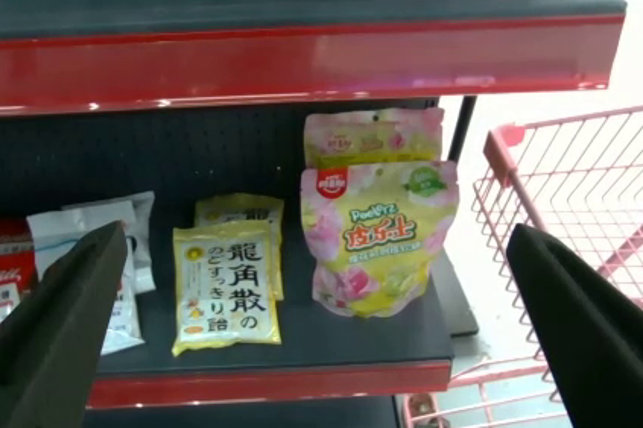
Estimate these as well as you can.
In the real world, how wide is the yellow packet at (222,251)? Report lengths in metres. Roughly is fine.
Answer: Approx. 0.12 metres
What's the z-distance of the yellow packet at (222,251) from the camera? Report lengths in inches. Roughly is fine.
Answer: Approx. 26 inches
